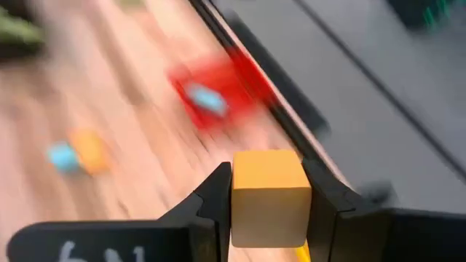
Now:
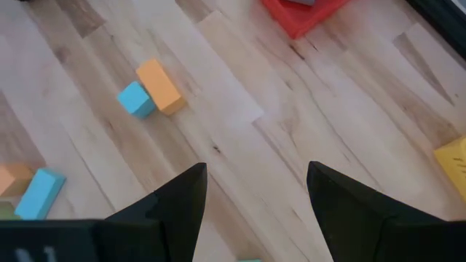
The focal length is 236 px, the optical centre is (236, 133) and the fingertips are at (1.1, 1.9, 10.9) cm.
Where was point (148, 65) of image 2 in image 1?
[83, 132]
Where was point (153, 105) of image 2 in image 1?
[78, 163]
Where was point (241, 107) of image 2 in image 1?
[150, 175]
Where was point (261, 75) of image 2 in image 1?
[171, 152]
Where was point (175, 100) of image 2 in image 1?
[98, 163]
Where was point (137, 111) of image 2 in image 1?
[62, 166]
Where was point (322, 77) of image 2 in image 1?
[213, 158]
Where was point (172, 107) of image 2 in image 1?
[95, 168]
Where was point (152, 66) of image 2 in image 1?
[86, 132]
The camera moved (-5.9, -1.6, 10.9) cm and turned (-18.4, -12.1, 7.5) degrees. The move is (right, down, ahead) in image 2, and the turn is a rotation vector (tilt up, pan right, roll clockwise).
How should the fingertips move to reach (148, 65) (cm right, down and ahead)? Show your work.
In image 1: (83, 132)
Lens distortion: small, but the point shifts too little to triangulate reliably
Depth ≈ 27.6 cm
Right of the camera = (x − centre x) × depth ÷ focal length = (148 − 236) × 27.6 ÷ 236 = -10.3 cm
Down from the camera = (y − centre y) × depth ÷ focal length = (65 − 133) × 27.6 ÷ 236 = -8.0 cm
From the fingertips = (right, down, depth) − fingertips = (-10.3, -8.0, 27.6) − (1.1, 1.9, 10.9) = (-11.4, -9.9, 16.7) cm
Between the fingers? no
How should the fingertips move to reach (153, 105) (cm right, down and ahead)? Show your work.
In image 1: (78, 163)
Lens distortion: small, but the point shifts too little to triangulate reliably
Depth ≈ 29.0 cm
Right of the camera = (x − centre x) × depth ÷ focal length = (153 − 236) × 29.0 ÷ 236 = -10.2 cm
Down from the camera = (y − centre y) × depth ÷ focal length = (105 − 133) × 29.0 ÷ 236 = -3.4 cm
From the fingertips = (right, down, depth) − fingertips = (-10.2, -3.4, 29.0) − (1.1, 1.9, 10.9) = (-11.3, -5.3, 18.1) cm
Between the fingers? no
